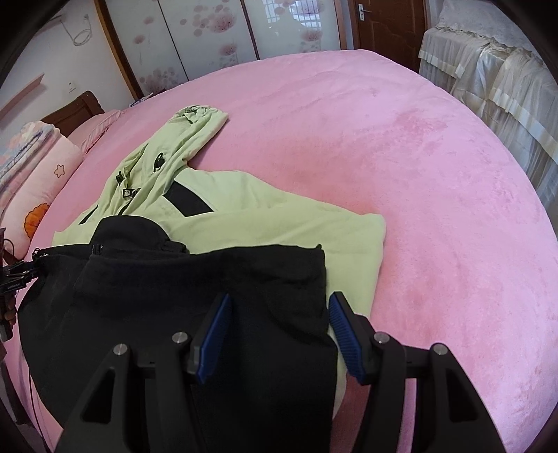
- What distance is the pink bed at 435,174 from the camera at, in inches?
= 7.1
- How much more distant than the surface at 225,412 is the surface at 201,113, in inches?
= 11.3
- Of the surface at 232,92 and the surface at 191,217, which has the smaller depth?
= surface at 191,217
- How far off is the surface at 189,121 from whoever took this picture, in inches?
= 14.3
- Measure the pink bed at 435,174 to the surface at 201,113, straight line. [inches]
= 17.7
- Give the depth of the surface at 364,230 relative to the camera. [inches]
= 5.8
- what is distance of the surface at 420,230 to the camera
[inches]
= 5.9
- Report the point-to-point distance between the surface at 364,230 and the surface at 232,92. [inches]
= 23.6
